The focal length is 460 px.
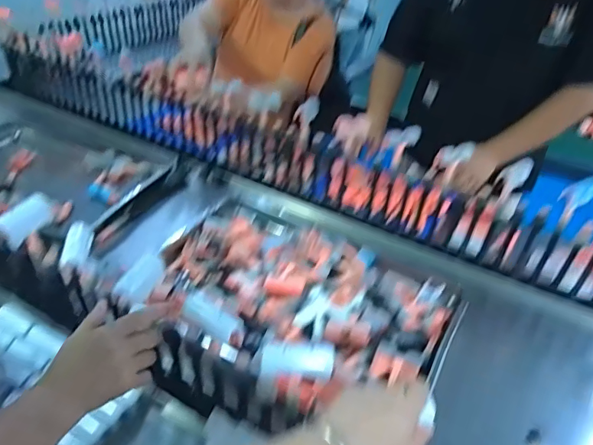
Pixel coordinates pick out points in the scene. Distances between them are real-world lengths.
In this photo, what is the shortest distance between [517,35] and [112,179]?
3.388ft

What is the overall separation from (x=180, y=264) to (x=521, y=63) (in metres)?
0.870

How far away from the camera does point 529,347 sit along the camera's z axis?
1029 mm

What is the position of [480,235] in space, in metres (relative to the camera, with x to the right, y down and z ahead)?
(0.390, 0.027, 0.966)

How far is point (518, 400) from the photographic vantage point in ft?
3.450

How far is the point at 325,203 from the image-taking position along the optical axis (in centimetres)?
115.0

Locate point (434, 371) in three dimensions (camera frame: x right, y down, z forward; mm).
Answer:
(226, 244, 744)

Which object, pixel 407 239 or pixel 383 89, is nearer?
pixel 407 239

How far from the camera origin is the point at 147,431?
68.7cm

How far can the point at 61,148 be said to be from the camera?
5.236ft

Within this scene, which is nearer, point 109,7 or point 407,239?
point 407,239

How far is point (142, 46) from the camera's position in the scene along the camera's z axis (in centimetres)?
218.5

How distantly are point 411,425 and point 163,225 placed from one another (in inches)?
44.45

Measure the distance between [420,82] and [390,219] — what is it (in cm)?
47.8

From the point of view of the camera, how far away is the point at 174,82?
1.178 meters

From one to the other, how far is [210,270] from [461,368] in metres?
0.629

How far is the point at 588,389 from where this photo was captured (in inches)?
38.94

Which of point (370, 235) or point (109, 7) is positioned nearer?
point (370, 235)

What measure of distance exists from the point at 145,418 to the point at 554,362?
2.833 ft

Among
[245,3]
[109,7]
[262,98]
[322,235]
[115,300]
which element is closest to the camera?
[115,300]

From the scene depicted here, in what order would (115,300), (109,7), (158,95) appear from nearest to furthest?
(115,300) → (158,95) → (109,7)

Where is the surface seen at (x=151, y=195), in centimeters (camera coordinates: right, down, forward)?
(-35.7, -6.7, 113.2)

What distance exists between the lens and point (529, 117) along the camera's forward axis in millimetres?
1067
